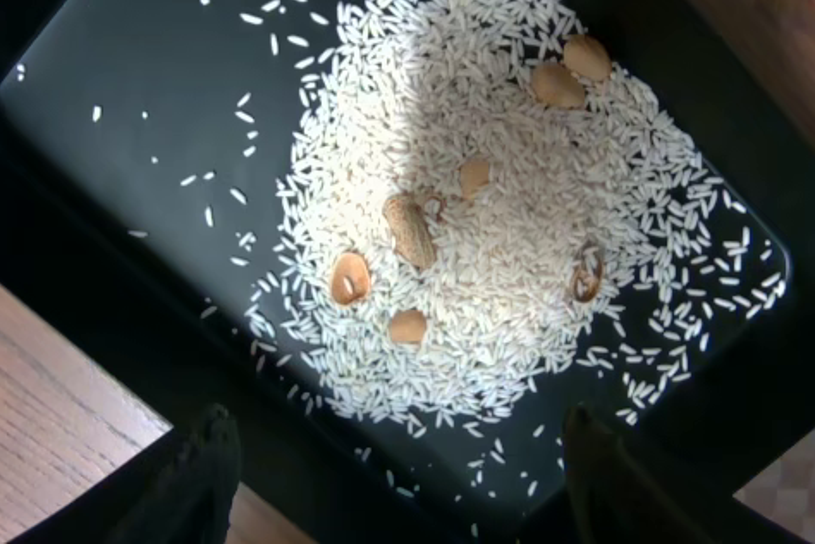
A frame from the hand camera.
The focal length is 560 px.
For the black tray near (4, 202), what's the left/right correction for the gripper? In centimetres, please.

12.6 centimeters to the left

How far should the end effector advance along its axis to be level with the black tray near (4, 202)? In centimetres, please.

roughly 9.4 centimeters

